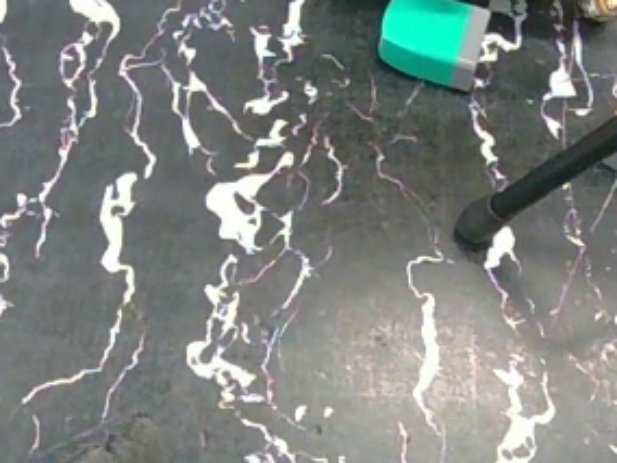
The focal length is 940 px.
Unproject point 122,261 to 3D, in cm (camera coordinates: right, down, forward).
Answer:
(-8.0, 1.4, 43.4)

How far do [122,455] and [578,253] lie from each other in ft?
1.14

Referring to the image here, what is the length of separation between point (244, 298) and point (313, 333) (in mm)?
35

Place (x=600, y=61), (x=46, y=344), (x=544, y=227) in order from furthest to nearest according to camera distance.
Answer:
1. (x=600, y=61)
2. (x=544, y=227)
3. (x=46, y=344)

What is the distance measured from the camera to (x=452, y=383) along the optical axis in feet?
1.33

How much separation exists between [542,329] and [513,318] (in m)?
0.01

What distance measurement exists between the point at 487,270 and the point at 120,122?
189 mm

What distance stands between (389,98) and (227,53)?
0.09m

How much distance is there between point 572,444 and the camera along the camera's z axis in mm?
392

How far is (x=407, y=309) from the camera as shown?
425 millimetres

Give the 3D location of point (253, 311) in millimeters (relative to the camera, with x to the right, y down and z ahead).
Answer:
(-23, 36, 422)

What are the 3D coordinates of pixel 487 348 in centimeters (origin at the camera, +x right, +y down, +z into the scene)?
(8.1, 5.3, 41.5)

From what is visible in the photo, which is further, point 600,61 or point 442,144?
point 600,61

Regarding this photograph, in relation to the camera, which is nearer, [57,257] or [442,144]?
[57,257]

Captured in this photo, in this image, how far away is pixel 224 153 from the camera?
18.37 inches

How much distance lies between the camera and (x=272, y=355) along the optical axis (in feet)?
1.35

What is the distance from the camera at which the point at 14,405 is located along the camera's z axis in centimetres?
39.7

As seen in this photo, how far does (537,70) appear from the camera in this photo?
503mm

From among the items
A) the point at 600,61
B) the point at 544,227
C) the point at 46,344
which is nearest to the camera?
the point at 46,344

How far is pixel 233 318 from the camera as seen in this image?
0.42 m

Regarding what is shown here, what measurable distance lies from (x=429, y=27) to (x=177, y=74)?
0.420 ft

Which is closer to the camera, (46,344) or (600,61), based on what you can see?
(46,344)

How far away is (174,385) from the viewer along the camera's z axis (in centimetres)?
40.2
